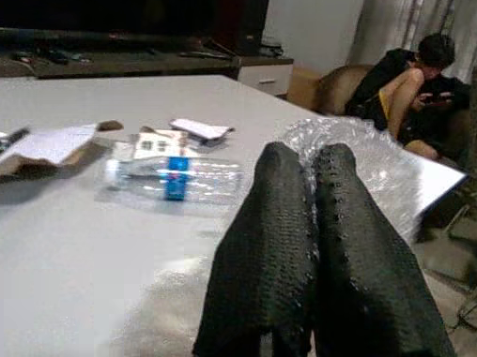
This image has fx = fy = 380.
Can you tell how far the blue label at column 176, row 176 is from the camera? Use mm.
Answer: 422 mm
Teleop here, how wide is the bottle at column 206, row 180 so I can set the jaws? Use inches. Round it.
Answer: 2 in
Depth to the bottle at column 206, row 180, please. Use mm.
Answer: 441 mm
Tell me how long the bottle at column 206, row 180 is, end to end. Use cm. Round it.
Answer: 15 cm
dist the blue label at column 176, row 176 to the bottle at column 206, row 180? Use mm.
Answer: 35 mm
